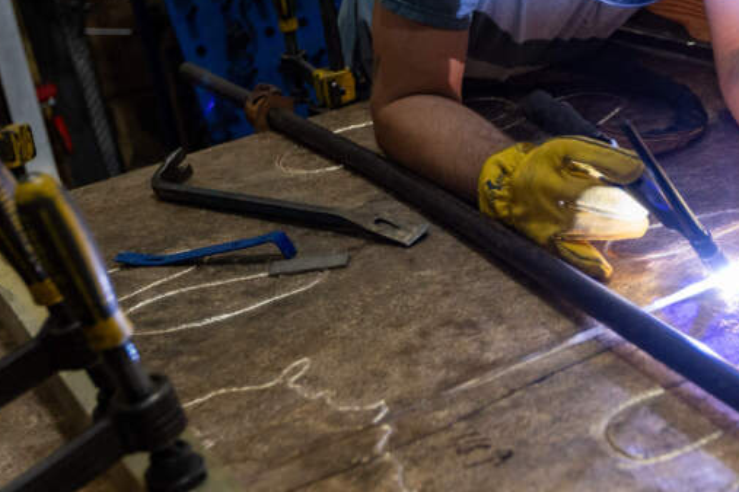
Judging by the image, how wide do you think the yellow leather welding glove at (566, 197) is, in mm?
About 125 millimeters across.
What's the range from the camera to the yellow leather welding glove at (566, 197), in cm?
Roughly 172.9 centimeters.
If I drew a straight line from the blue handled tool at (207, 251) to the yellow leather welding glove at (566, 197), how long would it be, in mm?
Straight line: 441 millimeters.
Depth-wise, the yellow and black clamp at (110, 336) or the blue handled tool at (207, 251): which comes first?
The yellow and black clamp is the nearer one.
